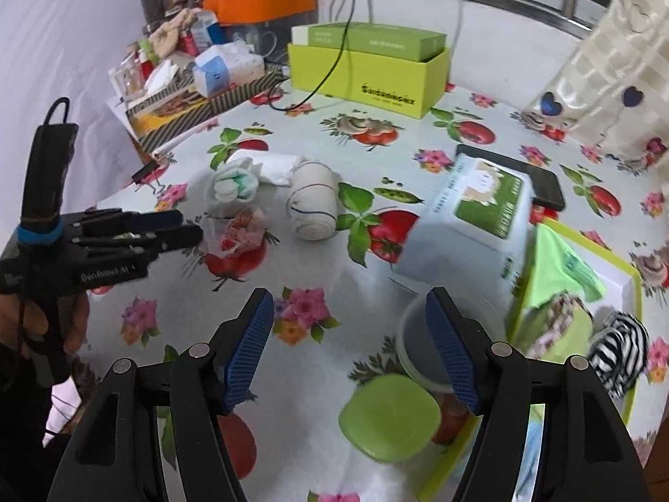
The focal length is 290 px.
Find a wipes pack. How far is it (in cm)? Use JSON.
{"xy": [468, 243], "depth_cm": 19.8}
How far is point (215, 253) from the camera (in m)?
0.25
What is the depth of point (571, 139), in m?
0.41
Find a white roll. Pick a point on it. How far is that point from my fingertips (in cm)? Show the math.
Where the fingertips would meet: at (350, 297), depth ≈ 12.9 cm
White roll: at (313, 198), depth ≈ 25.4 cm
Ahead = object depth - fingertip depth = 25.4 - 12.9 = 12.5 cm
Right of the fingertips ≈ -3.1 cm
Down from the fingertips ≈ -5.4 cm
Distance = √(ahead² + right² + down²) = √(12.5² + (-3.1)² + (-5.4)²) = 14.0 cm
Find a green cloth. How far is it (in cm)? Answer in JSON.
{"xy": [558, 270], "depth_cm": 20.8}
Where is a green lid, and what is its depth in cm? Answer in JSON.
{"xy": [390, 419], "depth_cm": 12.3}
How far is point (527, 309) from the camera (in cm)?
19.3
